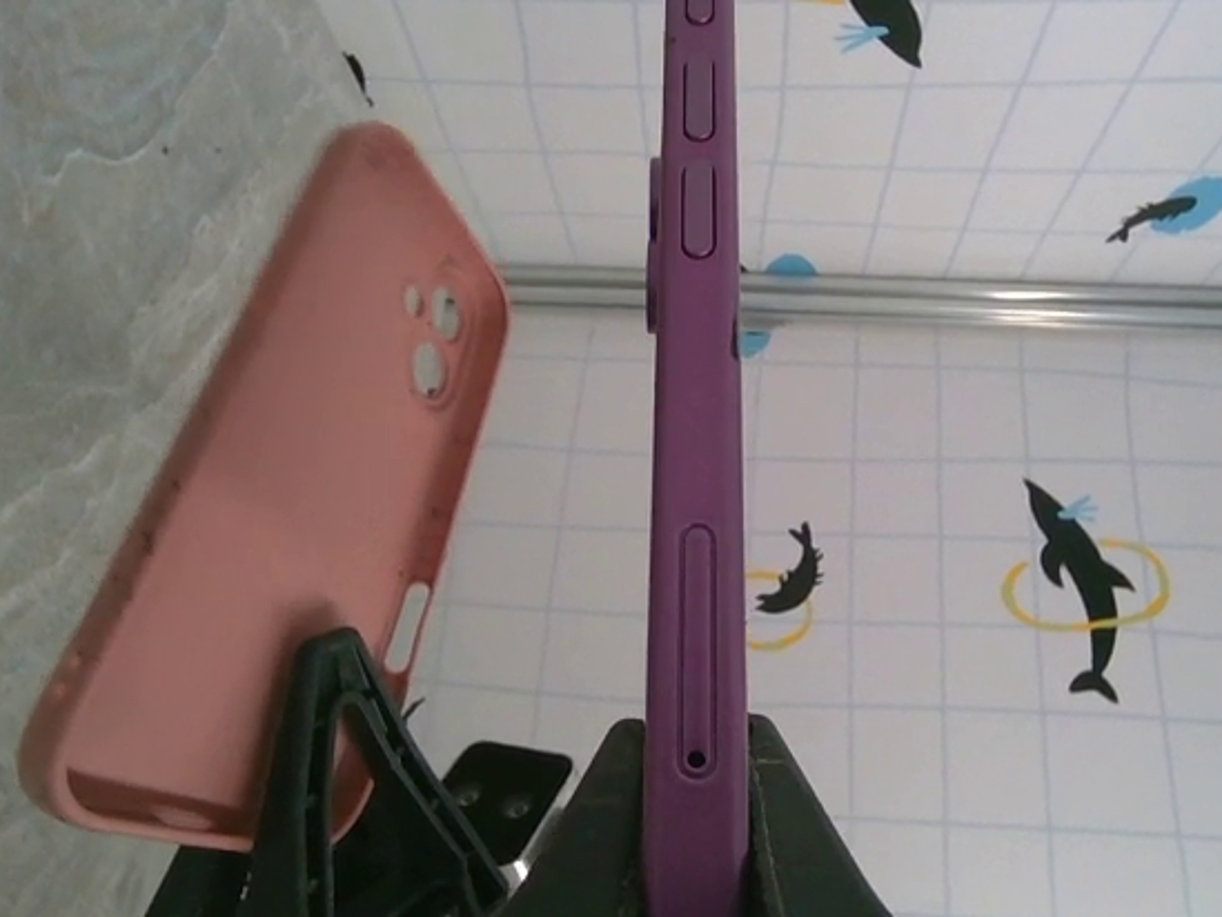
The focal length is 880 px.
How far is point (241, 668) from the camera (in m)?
0.17
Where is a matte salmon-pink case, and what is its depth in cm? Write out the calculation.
Location: (303, 501)
Opposite edges: (148, 836), (464, 227)
Apparent size = √((464 - 148)² + (836 - 227)²) = 686 px
Physical size ≈ 14.4 cm
Distance = focal length · physical size / apparent size = 880 · 14.4 / 686 = 18.5 cm
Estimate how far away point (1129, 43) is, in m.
0.54
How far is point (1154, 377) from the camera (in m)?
0.78
